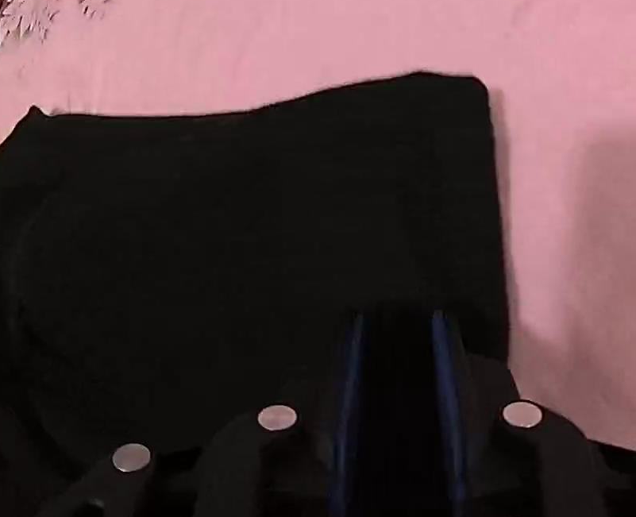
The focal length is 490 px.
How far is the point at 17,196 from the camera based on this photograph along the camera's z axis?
0.217m

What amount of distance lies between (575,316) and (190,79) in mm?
206

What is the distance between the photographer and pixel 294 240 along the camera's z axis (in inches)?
5.59

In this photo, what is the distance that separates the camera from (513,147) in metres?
0.142

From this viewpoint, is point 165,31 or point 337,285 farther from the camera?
point 165,31

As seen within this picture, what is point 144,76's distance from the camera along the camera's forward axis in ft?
0.835

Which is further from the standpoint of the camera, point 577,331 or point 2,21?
point 2,21

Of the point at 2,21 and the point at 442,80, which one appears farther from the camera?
the point at 2,21

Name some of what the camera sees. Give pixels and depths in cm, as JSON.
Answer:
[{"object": "pants", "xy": [251, 223], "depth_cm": 15.0}]

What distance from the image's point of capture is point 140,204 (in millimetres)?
169

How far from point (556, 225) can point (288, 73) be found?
5.13 inches

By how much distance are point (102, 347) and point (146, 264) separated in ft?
0.114

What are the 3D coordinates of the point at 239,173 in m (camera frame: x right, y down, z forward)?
(-0.026, -0.027, 0.157)

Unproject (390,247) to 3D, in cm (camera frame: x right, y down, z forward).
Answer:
(1.9, -0.3, 13.0)

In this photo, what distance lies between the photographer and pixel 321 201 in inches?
5.60

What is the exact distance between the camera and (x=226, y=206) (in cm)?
15.5

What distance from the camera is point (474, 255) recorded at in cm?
12.5
